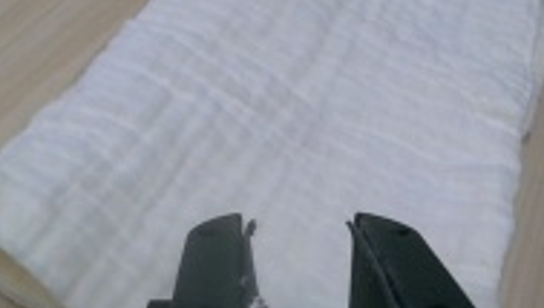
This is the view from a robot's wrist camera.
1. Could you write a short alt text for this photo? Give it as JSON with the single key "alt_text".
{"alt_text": "A white, wrinkled cloth lies on a light wood-look surface, with the dark fingers of a gripper at the bottom edge."}
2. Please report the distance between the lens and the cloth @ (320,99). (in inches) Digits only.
8.9
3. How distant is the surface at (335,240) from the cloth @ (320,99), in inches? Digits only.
2.4
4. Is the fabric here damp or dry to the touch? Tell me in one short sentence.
I can't tell from the photo whether the fabric is damp or dry.
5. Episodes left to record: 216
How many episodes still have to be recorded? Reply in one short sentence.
There are 216 episodes left to record.
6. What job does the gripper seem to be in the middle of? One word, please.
Folding
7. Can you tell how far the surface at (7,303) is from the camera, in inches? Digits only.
5.9
